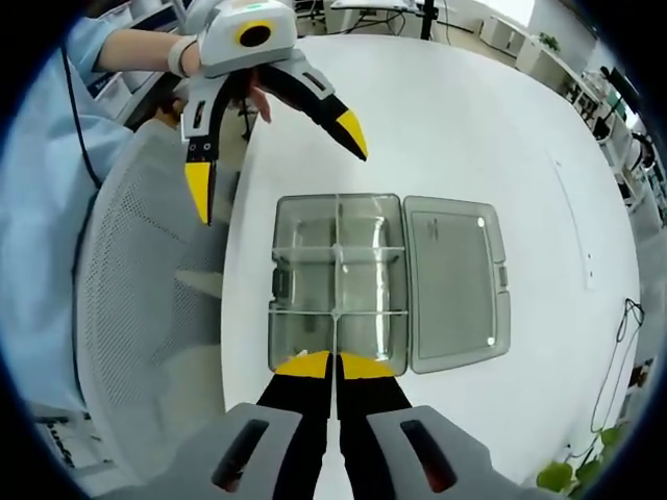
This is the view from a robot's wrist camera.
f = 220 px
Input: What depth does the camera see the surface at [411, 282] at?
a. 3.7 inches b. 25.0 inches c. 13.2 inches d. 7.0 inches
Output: d
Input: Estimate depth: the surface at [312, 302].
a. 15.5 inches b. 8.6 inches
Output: b
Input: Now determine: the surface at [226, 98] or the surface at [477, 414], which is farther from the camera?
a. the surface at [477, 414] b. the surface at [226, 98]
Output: a
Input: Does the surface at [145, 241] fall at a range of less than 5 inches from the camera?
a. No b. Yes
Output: a
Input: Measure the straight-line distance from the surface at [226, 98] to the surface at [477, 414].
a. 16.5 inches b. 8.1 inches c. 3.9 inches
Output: a
